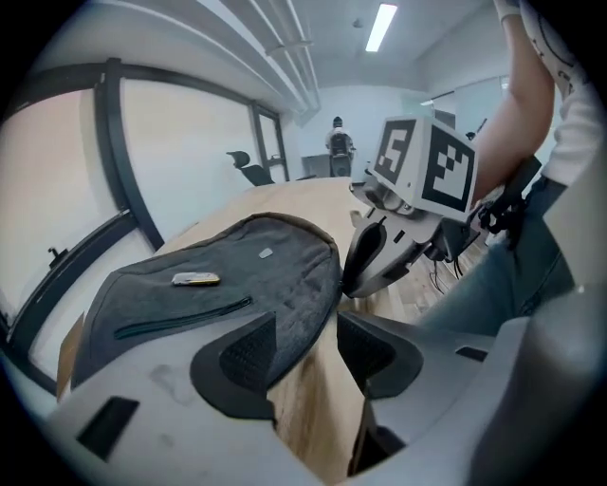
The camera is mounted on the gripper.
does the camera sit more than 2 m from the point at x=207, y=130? no
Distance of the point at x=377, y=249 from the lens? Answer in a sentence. From where the picture was taken, the point at x=377, y=249 is about 0.142 m away.
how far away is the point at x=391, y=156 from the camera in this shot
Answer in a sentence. In camera coordinates, the point at x=391, y=156 has a depth of 0.102 m.
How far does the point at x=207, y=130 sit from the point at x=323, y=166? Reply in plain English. Straight-line distance, the point at x=323, y=166 to the point at x=207, y=130: 2.369 m.
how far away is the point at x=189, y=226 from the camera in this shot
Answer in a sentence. Seen from the camera, the point at x=189, y=226 lies at a depth of 0.551 m.
